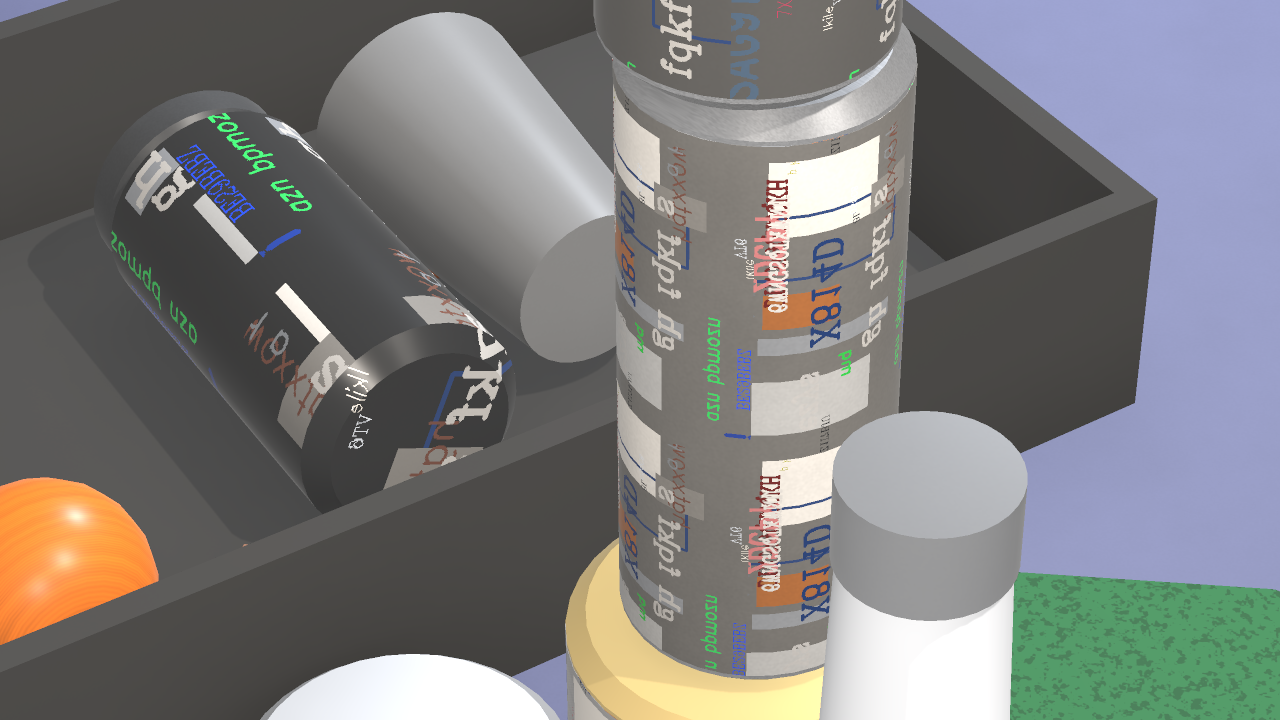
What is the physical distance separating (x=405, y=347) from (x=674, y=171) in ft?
1.13

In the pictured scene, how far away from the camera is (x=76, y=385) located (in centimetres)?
101.1

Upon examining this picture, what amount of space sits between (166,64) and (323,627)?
26.3cm

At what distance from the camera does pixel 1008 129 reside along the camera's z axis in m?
1.00

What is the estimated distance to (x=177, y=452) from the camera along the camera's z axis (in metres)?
0.99

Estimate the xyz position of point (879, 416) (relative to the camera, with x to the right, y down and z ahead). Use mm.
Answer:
(44, 10, 625)

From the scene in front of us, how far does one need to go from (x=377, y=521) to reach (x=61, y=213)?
0.26m

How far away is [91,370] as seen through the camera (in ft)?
3.33

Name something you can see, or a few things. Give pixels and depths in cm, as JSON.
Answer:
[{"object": "can", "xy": [751, 353], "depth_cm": 60.1}, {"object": "cup", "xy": [480, 179], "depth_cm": 98.6}]

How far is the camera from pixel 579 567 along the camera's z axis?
2.983ft

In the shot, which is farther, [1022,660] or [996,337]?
[996,337]

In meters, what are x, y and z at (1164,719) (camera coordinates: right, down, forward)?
(0.132, 0.090, 0.853)

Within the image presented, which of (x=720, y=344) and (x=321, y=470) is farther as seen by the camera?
(x=321, y=470)

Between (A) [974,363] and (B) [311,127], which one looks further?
(B) [311,127]

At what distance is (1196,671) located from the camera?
0.87 metres

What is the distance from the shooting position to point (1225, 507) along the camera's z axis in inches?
38.19

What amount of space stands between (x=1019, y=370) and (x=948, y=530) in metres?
0.46

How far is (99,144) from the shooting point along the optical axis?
42.02 inches
